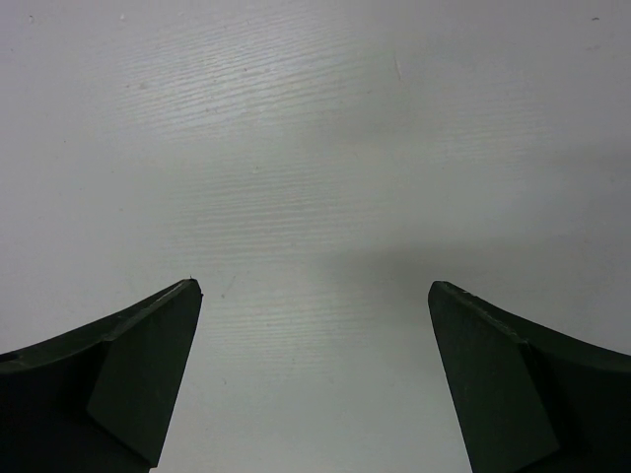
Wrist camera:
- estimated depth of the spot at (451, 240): 219 mm
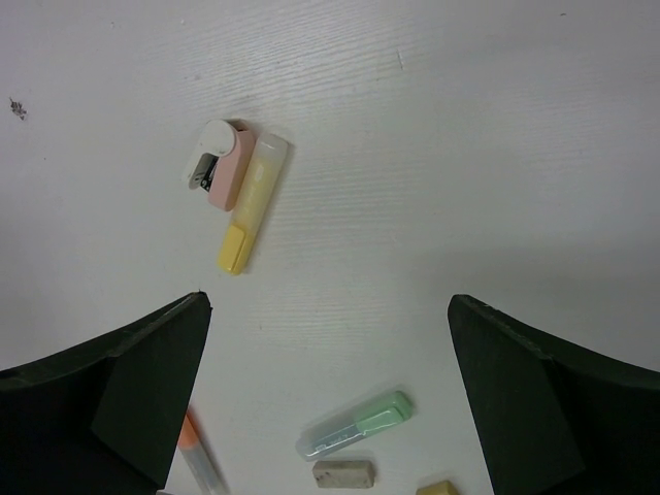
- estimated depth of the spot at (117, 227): 373 mm
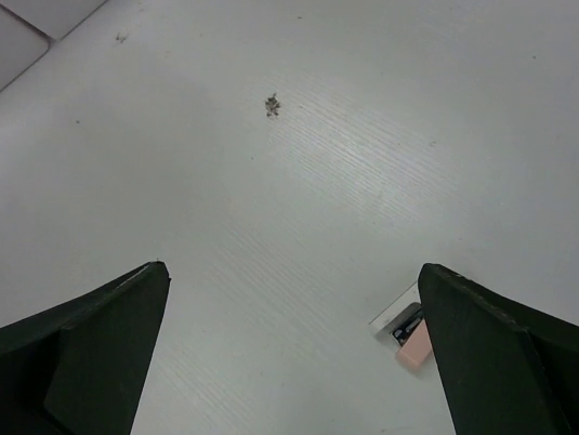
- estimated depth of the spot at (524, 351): 81 mm
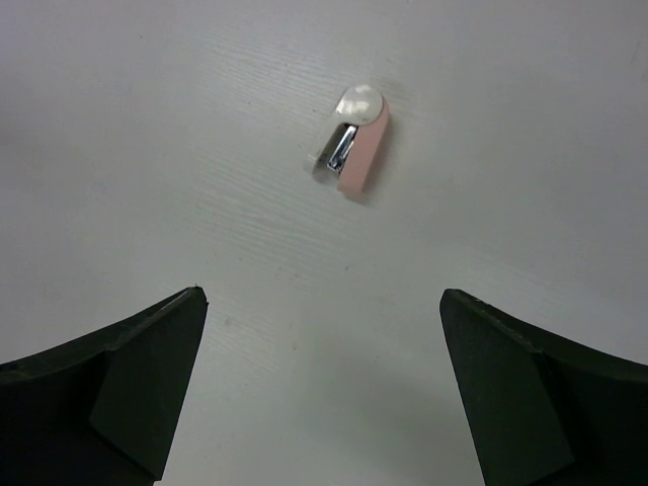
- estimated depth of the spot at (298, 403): 283 mm
